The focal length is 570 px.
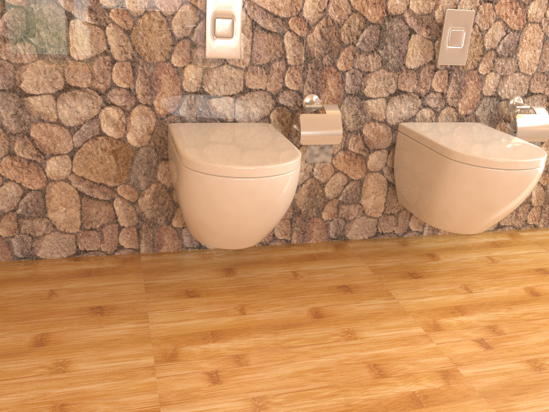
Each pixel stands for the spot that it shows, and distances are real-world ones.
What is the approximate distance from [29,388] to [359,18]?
1565 mm

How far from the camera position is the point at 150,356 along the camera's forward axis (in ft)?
5.25

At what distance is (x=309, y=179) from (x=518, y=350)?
94 centimetres

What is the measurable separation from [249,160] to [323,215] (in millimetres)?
726

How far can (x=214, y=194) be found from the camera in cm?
163

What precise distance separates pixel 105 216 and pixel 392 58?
1.19 metres

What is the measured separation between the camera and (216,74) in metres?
1.98

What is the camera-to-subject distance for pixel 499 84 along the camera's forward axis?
2.29 m

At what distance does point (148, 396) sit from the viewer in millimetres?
1451

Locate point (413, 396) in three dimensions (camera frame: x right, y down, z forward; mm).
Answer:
(367, 502, 1509)

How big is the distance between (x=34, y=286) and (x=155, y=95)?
0.75 meters

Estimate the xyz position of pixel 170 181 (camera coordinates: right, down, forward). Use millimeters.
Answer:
(-374, -86, 2074)

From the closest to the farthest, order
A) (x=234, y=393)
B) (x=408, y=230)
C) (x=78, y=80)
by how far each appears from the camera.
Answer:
(x=234, y=393) < (x=78, y=80) < (x=408, y=230)

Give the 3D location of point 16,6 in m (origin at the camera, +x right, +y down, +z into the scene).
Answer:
(-0.78, -0.60, 1.74)

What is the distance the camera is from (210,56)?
1.94 metres

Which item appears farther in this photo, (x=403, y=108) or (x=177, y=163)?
(x=403, y=108)

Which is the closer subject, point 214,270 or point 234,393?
point 234,393

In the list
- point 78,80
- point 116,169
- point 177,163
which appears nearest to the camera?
point 177,163

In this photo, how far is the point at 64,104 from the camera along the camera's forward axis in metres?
1.88

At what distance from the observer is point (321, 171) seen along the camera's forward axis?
222cm

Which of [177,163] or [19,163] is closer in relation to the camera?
[177,163]

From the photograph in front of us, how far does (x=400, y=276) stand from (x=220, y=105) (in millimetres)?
910

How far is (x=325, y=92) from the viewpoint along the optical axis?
2.10m
